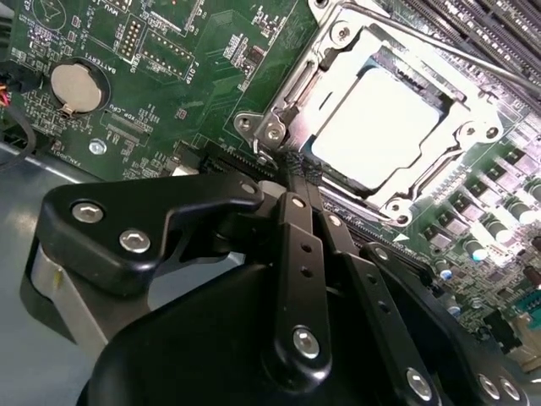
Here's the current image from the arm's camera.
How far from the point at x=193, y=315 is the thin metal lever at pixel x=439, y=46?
13.0 centimeters

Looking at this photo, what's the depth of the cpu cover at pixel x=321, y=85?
13.2 centimeters

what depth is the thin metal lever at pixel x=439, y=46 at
12.8 centimeters

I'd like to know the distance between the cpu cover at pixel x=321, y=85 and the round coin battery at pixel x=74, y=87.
9.9 centimeters

